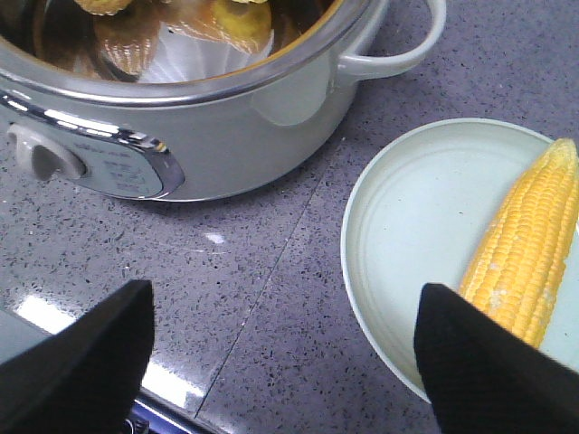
The camera is separated from the corn at (511, 280) by 26 cm.
The left-right offset of the corn at (511, 280) with respect to the end effector is 13 cm to the right.
The TCP must translate sideways to align with the pale plate at (425, 199), by 10 cm to the right.
The axial distance from the jaws to the pale plate at (425, 199) is 20 cm.
